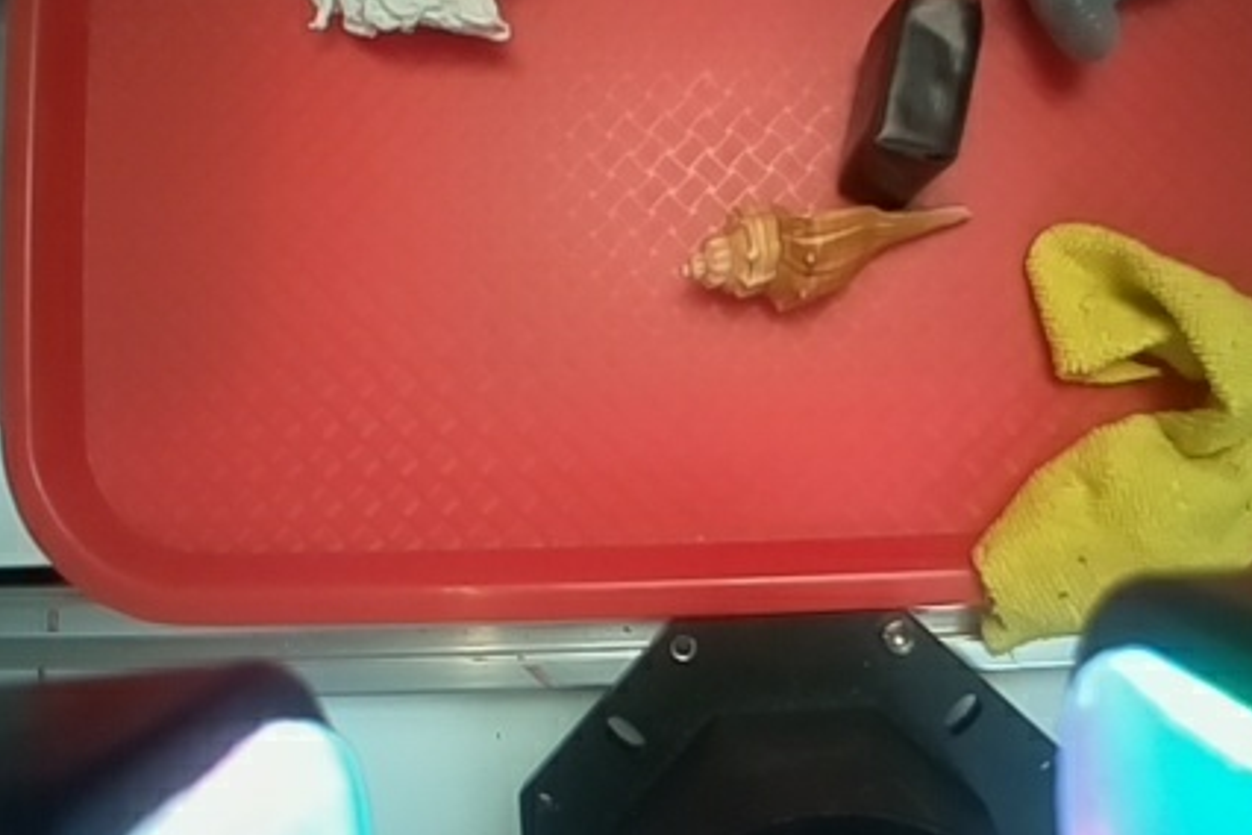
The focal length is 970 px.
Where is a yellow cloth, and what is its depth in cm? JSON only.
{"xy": [1168, 430], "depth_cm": 26.6}
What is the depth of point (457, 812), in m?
0.279
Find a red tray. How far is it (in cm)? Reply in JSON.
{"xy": [333, 424], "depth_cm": 27.7}
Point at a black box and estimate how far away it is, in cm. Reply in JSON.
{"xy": [909, 92], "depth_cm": 24.7}
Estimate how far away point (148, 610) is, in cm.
26.1
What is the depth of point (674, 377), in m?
0.279
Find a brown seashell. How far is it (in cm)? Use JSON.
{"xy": [806, 248], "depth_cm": 26.3}
